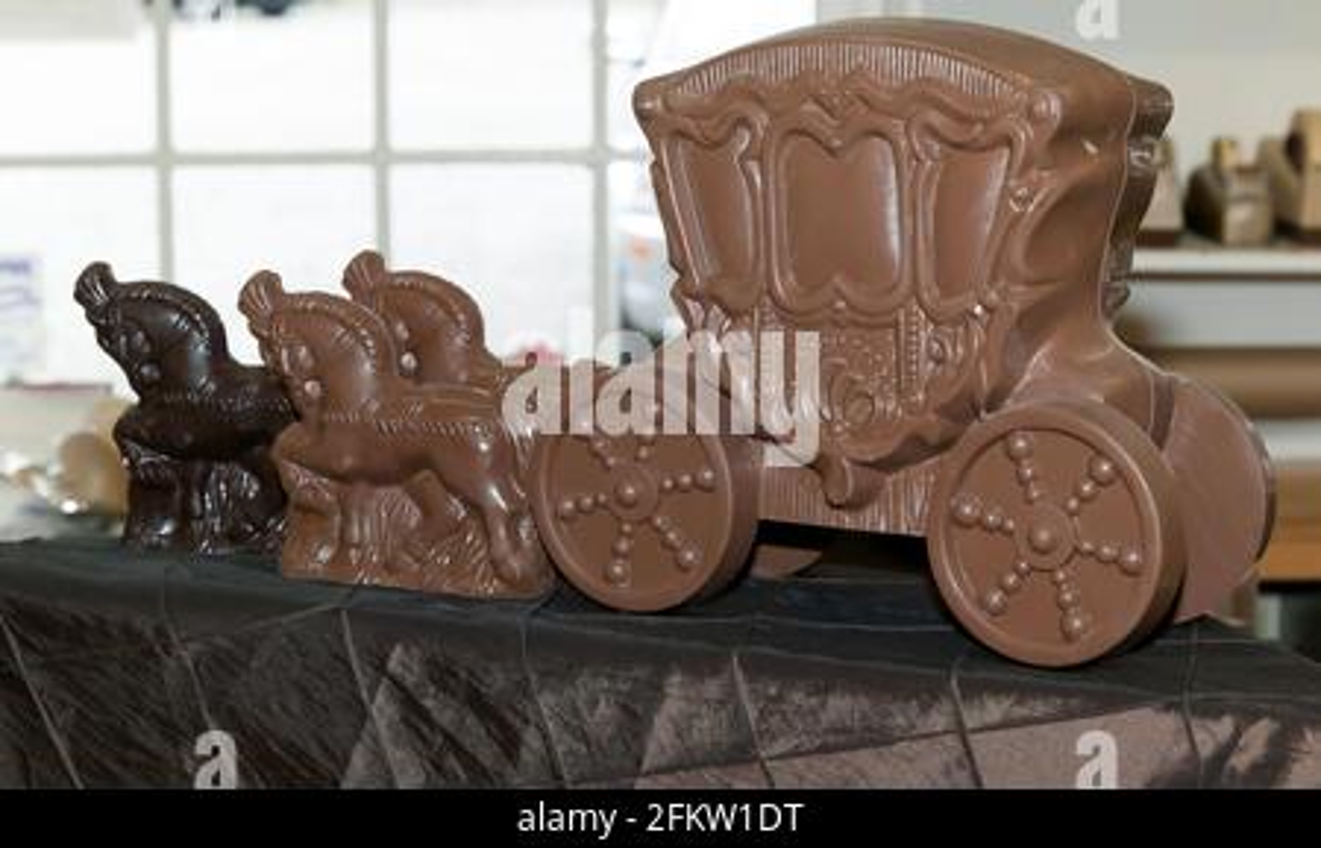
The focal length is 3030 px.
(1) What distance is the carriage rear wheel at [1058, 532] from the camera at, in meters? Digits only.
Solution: 2.19
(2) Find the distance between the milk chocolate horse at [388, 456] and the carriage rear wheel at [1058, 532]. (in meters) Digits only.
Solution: 0.58
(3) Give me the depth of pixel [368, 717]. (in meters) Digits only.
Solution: 2.34
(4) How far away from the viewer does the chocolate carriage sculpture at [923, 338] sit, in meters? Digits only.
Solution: 2.27
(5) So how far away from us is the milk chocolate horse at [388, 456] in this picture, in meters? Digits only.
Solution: 2.45
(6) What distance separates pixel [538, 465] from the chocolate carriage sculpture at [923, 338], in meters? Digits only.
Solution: 0.33
